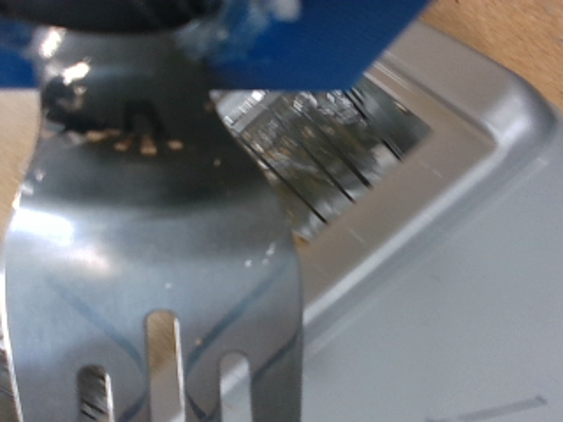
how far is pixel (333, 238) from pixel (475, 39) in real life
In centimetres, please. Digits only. 29.1
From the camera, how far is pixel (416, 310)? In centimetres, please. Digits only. 16.8
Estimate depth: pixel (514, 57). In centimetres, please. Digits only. 41.0
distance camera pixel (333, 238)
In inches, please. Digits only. 6.8
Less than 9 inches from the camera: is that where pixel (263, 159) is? No
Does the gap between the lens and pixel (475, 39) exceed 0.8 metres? No
